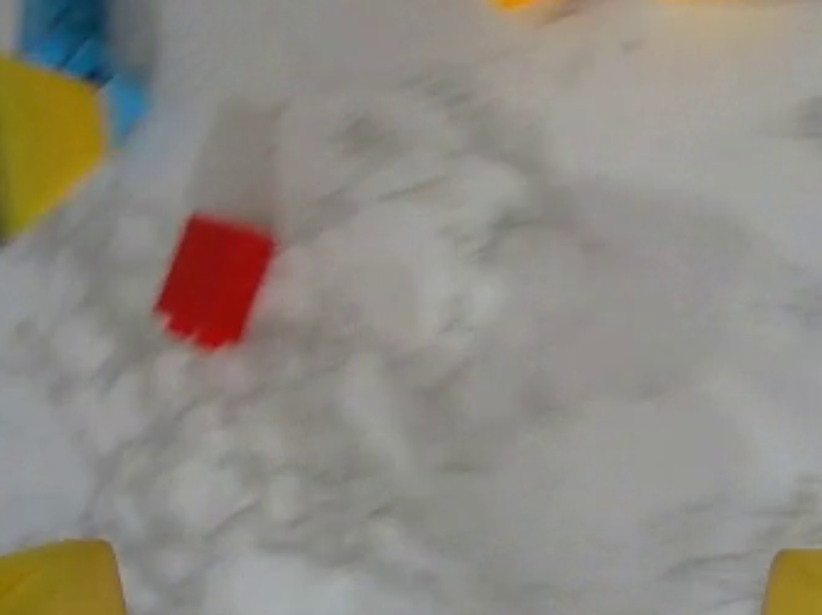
Left or right: which direction should I push the blue lego at (62,35) to widen its gap from the photo's centre line? left
Would the centre of the photo get closer to the blue lego at (62,35) if the blue lego at (62,35) were nudged slightly leftward? no
